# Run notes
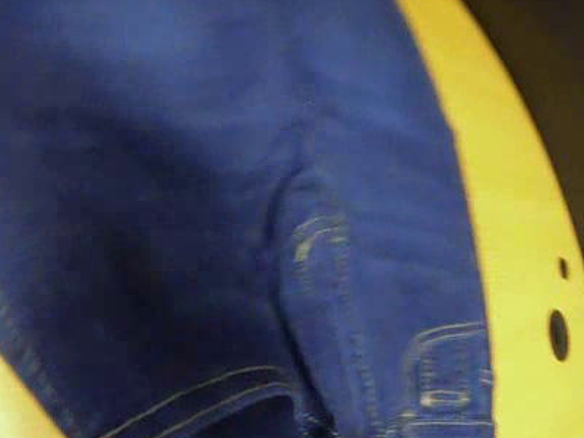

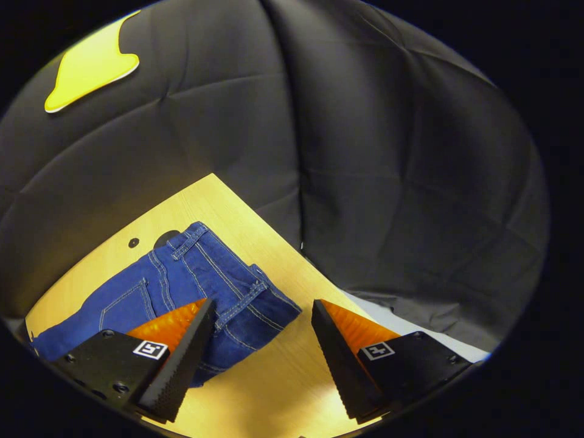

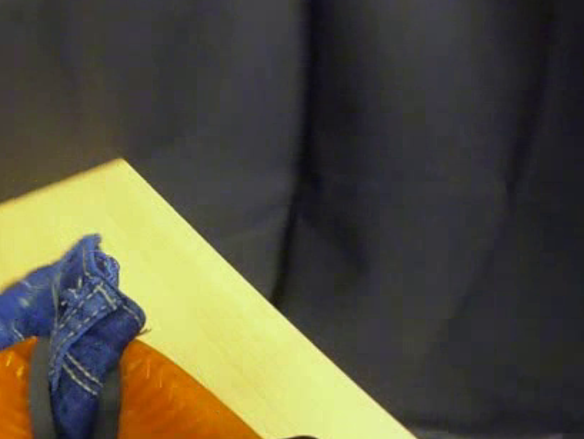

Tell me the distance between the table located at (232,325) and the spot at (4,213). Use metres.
0.234
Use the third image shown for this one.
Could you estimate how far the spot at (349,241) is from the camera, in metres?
0.560
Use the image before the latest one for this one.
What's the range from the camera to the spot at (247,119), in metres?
0.340
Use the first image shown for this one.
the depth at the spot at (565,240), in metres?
0.479
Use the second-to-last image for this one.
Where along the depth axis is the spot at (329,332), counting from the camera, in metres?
0.097
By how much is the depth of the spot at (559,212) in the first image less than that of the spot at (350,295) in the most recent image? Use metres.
0.106
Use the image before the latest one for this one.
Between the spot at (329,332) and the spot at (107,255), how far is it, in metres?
0.387
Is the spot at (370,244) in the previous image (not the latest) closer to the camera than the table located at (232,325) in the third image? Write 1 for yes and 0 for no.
0
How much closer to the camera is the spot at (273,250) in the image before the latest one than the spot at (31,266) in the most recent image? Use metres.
0.074
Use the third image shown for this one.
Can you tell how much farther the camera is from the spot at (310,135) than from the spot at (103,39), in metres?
0.201
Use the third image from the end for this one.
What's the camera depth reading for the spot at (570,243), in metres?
0.486
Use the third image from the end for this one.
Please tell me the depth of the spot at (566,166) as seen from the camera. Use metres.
0.507
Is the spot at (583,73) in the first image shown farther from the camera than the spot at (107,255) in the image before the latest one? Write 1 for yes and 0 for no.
1
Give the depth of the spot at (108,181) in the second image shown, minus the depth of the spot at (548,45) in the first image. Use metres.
-0.275
